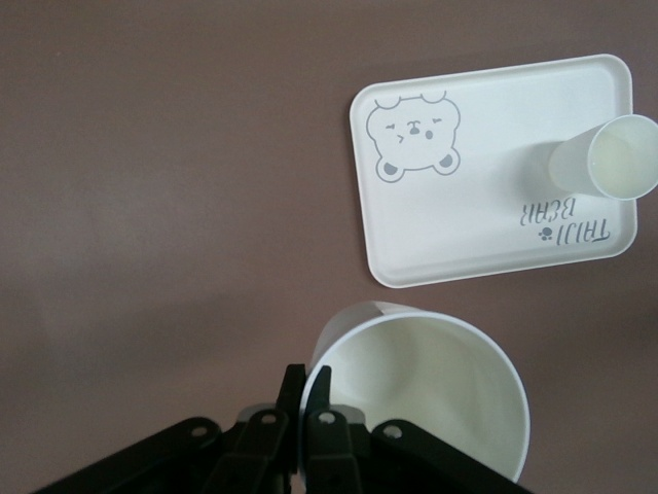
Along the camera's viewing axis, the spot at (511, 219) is 450 mm out.
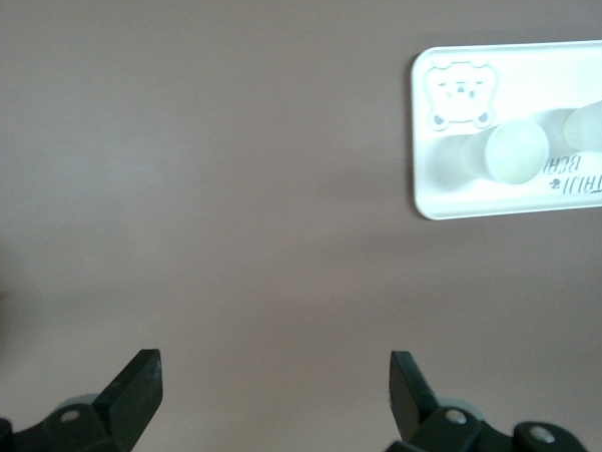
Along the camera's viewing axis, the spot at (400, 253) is 536 mm out.
